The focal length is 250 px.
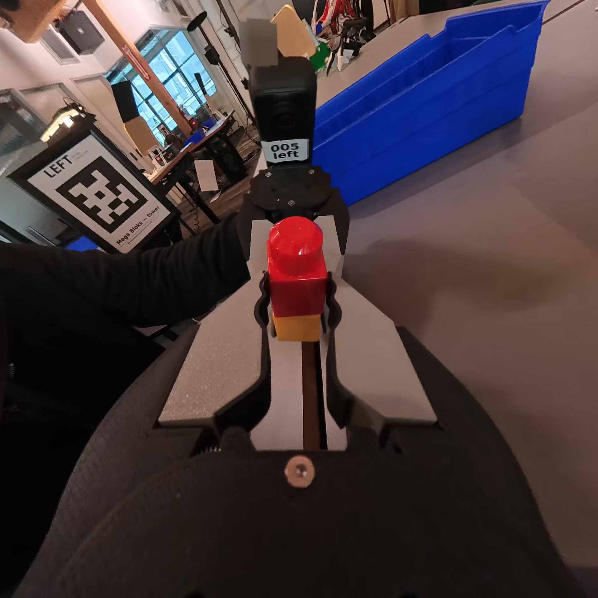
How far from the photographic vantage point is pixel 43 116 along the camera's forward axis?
11.338 ft

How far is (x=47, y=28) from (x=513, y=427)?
6.709 metres

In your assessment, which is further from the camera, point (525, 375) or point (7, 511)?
point (7, 511)

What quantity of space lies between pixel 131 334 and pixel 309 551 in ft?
1.655

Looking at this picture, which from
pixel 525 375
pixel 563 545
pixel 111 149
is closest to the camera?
pixel 563 545

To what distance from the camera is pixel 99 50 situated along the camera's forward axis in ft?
14.032

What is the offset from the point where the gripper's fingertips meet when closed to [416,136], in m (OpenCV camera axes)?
(0.152, -0.194, 0.170)

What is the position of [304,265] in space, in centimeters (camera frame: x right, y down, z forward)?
(0.3, -1.6, 12.2)

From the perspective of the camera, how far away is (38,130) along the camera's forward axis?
3456 mm

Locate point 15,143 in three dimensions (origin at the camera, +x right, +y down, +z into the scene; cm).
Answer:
(-373.1, -204.9, 329.7)

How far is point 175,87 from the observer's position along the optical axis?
194.87 inches

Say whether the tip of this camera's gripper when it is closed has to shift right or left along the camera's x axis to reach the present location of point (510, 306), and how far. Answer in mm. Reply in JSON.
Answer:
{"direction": "right", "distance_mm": 158}

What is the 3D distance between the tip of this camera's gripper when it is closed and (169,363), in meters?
0.092

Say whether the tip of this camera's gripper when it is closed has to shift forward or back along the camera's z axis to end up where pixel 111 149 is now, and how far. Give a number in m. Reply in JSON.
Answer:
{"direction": "forward", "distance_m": 0.556}

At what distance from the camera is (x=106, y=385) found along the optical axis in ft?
1.250

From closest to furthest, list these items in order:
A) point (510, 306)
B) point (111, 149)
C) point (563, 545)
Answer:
point (563, 545) → point (510, 306) → point (111, 149)

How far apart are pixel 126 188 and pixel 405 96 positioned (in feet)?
2.591

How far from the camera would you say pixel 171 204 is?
831 mm

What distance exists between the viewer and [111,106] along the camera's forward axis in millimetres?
4372

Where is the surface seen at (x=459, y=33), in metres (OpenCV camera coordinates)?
(0.240, -0.397, 0.376)

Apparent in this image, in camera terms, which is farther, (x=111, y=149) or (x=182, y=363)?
(x=111, y=149)

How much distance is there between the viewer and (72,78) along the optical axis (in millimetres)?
3938

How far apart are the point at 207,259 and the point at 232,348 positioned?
1.051 feet

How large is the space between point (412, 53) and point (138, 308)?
0.621 metres

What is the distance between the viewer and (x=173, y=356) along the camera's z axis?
0.263ft

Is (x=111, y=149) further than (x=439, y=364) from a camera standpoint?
Yes

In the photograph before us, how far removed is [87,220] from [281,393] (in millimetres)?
805
